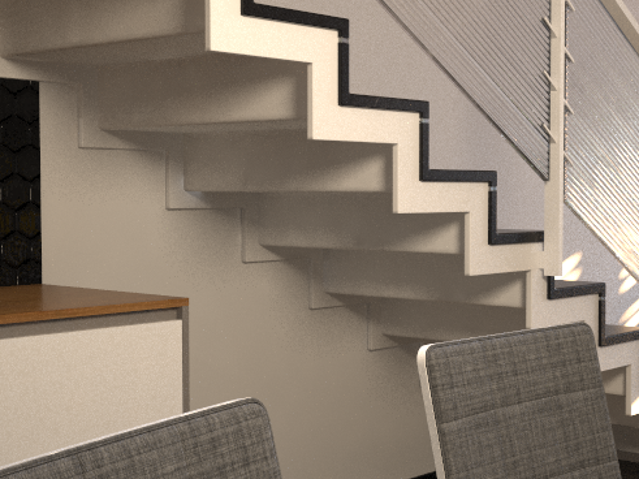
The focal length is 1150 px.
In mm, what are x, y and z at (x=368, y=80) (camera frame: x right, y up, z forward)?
(175, 560, 4056)

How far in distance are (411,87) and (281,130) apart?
1.19 meters

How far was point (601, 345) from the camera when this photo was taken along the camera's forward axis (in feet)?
11.5

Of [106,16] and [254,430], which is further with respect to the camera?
[106,16]

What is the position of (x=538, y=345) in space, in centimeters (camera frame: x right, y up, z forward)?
(35, -17, 182)

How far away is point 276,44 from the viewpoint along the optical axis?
250 centimetres

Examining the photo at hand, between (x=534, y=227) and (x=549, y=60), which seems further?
(x=534, y=227)

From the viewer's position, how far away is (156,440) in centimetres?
111

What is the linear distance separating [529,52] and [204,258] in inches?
45.8

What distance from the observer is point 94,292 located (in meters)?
2.88

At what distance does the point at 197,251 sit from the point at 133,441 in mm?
2453

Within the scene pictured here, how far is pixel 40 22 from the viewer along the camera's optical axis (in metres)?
2.88

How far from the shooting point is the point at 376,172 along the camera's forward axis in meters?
2.92

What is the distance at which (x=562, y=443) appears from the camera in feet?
5.94

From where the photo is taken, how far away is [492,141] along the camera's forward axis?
4.60 metres

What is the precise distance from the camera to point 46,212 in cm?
316

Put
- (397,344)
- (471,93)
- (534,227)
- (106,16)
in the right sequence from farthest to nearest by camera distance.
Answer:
(534,227) > (397,344) > (471,93) > (106,16)

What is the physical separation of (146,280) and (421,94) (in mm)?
1396

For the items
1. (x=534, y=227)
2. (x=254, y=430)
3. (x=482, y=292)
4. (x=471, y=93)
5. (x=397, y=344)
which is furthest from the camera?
(x=534, y=227)

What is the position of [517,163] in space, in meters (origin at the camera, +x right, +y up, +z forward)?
(0.82, 0.32, 4.73)

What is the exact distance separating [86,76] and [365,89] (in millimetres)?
1154

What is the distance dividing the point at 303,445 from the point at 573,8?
5.51 ft

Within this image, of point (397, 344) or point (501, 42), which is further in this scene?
point (397, 344)
